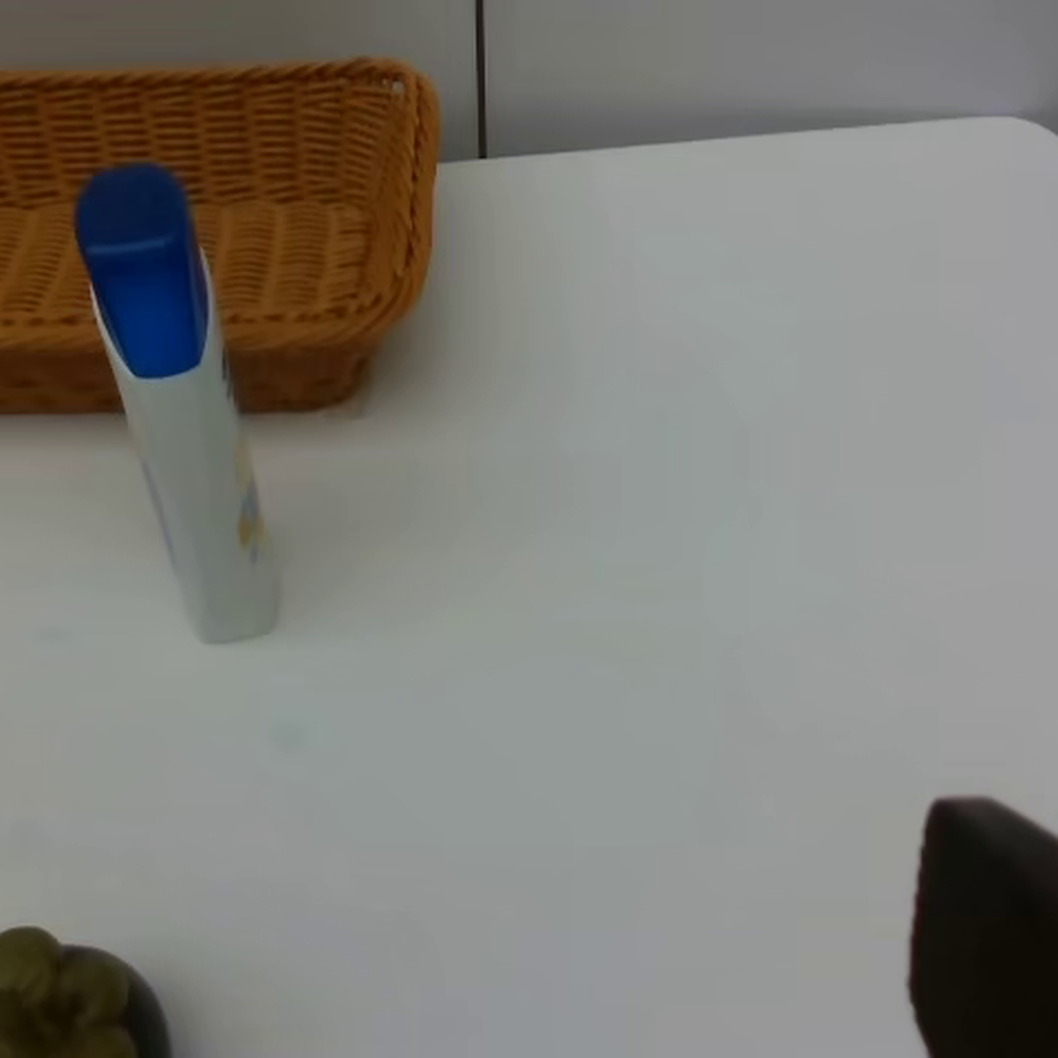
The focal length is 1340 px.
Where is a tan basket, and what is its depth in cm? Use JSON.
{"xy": [69, 89], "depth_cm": 62.0}
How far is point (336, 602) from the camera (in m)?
0.478
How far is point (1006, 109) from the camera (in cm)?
68.9
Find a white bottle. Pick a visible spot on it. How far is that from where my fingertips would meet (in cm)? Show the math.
Where the fingertips would meet: pixel (407, 865), depth ≈ 12.0 cm
White bottle: pixel (179, 408), depth ≈ 38.2 cm
Ahead = object depth - fingertip depth = 38.2 - 12.0 = 26.2 cm
Right of the fingertips ≈ -5.9 cm
Down from the fingertips ≈ -6.5 cm
Total distance = sqrt(ahead^2 + right^2 + down^2) = sqrt(26.2^2 + (-5.9)^2 + (-6.5)^2) = 27.6 cm
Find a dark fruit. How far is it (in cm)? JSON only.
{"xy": [47, 995], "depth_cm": 32.3}
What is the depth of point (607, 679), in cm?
44.8
